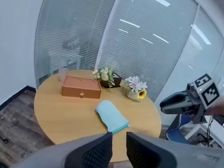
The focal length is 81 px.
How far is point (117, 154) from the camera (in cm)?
28.7
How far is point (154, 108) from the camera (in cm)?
75.2
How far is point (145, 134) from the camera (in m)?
0.435
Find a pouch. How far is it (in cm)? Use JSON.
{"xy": [110, 115], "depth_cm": 42.8}
